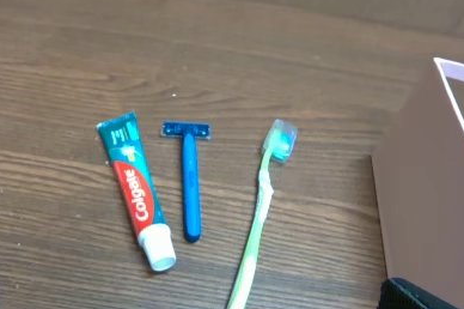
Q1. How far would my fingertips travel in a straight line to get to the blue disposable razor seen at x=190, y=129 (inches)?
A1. Approx. 9.8in

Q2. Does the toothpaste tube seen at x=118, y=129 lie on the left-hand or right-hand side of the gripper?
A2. Left

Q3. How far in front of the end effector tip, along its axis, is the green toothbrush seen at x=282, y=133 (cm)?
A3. Approx. 24.9cm

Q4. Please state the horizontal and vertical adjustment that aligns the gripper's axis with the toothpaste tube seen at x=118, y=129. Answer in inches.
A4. Left: 2.3in, down: 2.0in

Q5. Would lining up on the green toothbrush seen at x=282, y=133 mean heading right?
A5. Yes

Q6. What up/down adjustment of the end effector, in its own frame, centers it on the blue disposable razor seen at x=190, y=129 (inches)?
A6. Down: 2.3in

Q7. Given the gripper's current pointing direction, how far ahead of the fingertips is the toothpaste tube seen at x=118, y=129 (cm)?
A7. Approx. 22.1cm

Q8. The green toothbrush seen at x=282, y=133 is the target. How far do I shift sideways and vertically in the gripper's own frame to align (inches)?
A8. Right: 3.3in, down: 2.6in

